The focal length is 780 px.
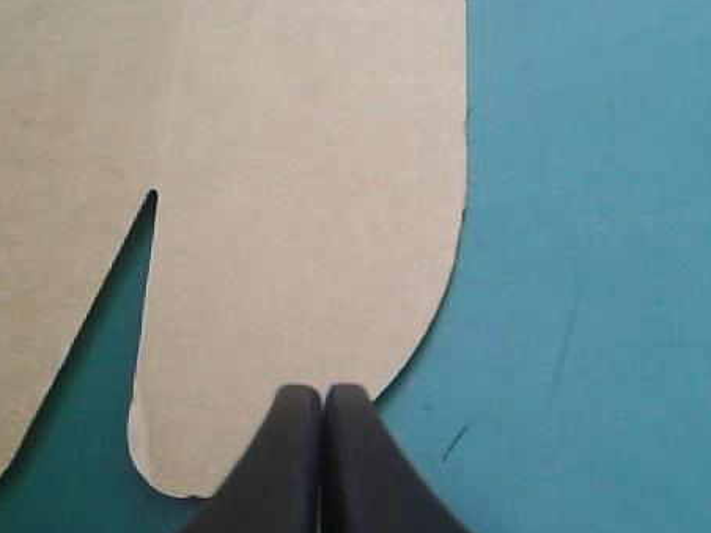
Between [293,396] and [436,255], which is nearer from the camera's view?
[293,396]

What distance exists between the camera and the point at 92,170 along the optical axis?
9.72 inches

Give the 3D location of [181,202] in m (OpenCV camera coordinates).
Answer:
(-0.055, -0.020, 0.241)

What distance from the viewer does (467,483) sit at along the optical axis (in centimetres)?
21.1

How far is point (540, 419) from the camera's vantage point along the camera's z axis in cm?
21.6

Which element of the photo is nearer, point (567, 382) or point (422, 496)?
point (422, 496)

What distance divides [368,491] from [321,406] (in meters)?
0.02

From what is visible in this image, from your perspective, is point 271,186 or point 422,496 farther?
point 271,186

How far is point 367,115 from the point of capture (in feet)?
0.82

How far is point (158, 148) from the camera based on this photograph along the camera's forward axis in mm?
248

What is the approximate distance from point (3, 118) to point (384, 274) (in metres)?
0.14

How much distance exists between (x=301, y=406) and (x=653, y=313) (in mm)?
147

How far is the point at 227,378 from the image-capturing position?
22.1 cm

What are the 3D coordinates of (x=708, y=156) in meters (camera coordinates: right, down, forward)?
(0.106, -0.033, 0.240)

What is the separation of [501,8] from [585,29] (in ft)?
0.09

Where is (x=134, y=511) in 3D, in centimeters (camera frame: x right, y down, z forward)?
(-6.1, 6.7, 21.4)

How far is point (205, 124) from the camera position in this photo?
0.25 m

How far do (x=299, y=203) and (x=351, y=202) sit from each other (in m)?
0.02

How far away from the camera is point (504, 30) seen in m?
0.26

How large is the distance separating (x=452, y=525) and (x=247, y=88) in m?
0.20

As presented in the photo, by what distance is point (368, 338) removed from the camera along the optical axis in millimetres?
223
